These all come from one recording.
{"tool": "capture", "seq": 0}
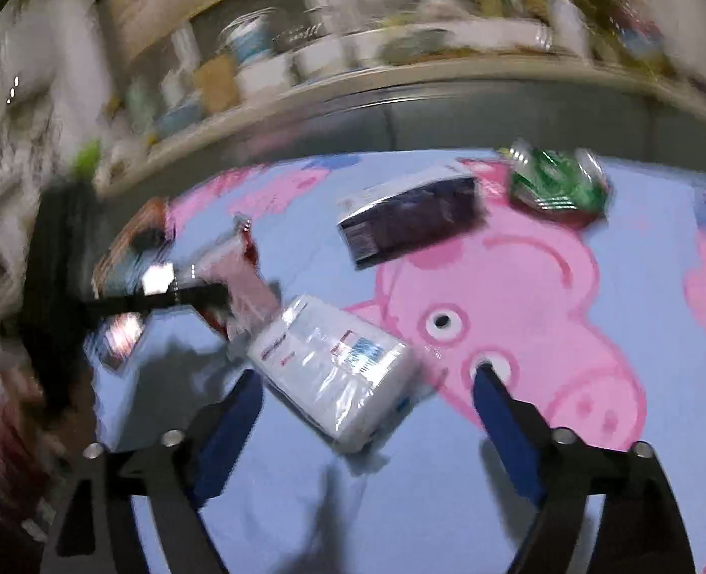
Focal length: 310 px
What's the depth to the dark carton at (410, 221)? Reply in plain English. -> From the look of it, the dark carton at (410, 221) is 25.5cm from the camera.
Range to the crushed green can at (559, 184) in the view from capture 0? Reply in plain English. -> The z-distance from the camera to the crushed green can at (559, 184) in the view from capture 0 is 23.8cm.
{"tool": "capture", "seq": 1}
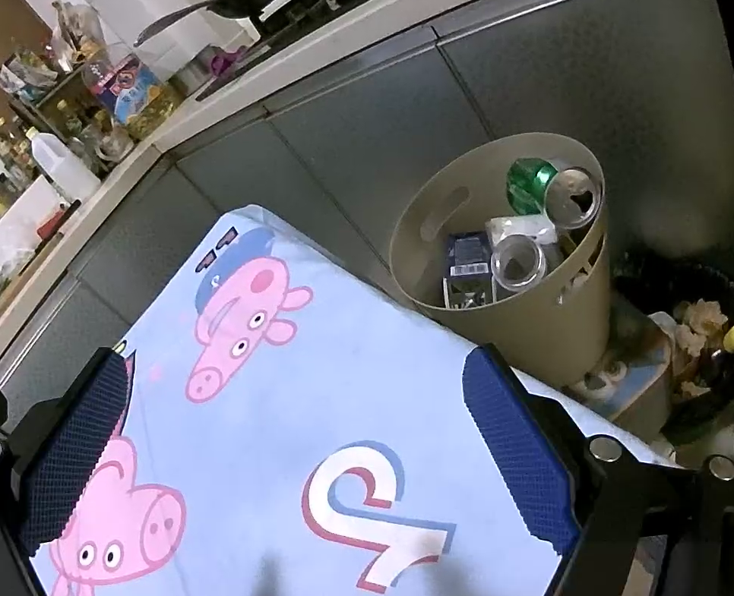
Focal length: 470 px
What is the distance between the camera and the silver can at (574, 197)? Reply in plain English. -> The distance from the camera to the silver can at (574, 197) is 36.9cm.
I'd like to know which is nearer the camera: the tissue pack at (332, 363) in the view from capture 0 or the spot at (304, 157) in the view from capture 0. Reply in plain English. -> Looking at the tissue pack at (332, 363) in the view from capture 0 and the spot at (304, 157) in the view from capture 0, the camera sits closer to the tissue pack at (332, 363) in the view from capture 0.
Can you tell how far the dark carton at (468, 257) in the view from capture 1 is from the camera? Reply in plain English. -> The distance between the camera and the dark carton at (468, 257) in the view from capture 1 comes out to 42.3cm.
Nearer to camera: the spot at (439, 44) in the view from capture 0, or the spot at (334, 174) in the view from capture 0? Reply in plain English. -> Looking at the spot at (439, 44) in the view from capture 0 and the spot at (334, 174) in the view from capture 0, the camera sits closer to the spot at (334, 174) in the view from capture 0.
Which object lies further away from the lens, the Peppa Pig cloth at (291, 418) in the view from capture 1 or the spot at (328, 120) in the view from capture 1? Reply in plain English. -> Of the Peppa Pig cloth at (291, 418) in the view from capture 1 and the spot at (328, 120) in the view from capture 1, the more distant from the viewpoint is the spot at (328, 120) in the view from capture 1.
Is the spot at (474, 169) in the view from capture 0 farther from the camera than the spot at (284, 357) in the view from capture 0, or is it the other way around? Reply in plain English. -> Seen from the camera, of the spot at (474, 169) in the view from capture 0 and the spot at (284, 357) in the view from capture 0 the further one is the spot at (474, 169) in the view from capture 0.
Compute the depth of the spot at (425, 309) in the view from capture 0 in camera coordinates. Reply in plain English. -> The spot at (425, 309) in the view from capture 0 has a depth from the camera of 22.7cm.
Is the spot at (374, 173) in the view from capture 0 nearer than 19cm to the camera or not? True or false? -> False
